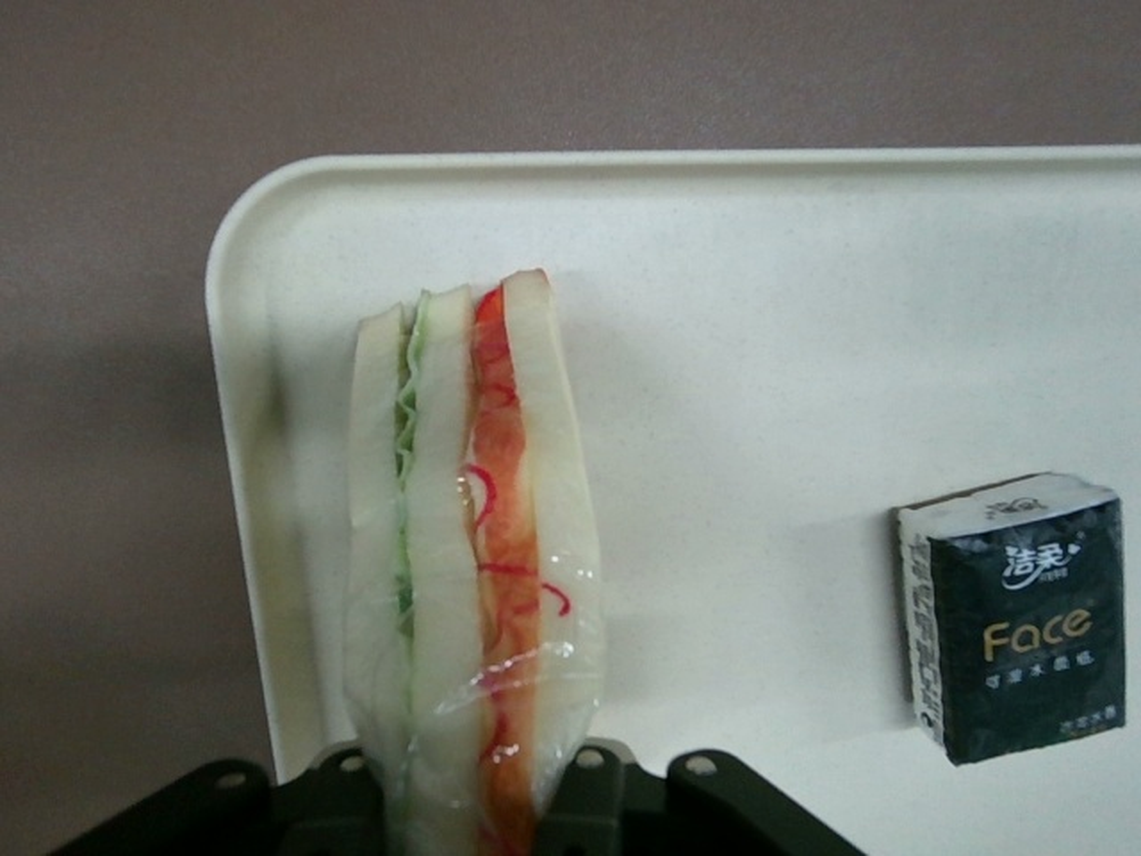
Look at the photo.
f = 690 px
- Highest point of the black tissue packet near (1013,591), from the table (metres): 0.029
